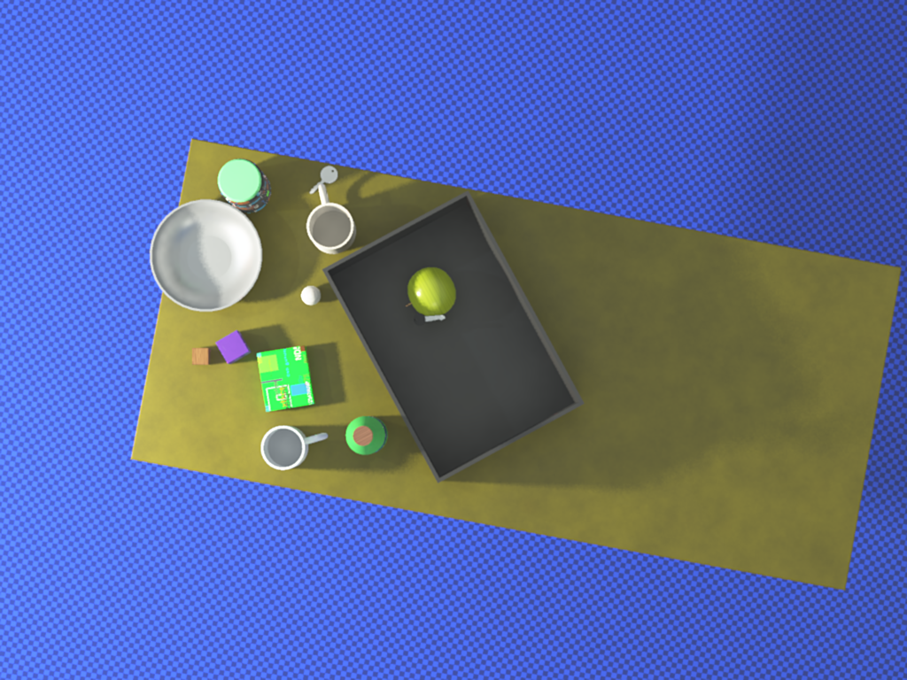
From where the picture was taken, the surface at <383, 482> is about 3.26 meters away.
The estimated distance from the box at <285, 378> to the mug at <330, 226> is 0.26 meters.
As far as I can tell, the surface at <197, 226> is 3.27 meters from the camera.
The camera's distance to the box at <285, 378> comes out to 3.24 meters.
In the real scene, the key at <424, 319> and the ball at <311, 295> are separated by 0.19 meters, point to point.
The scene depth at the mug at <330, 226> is 3.27 meters.
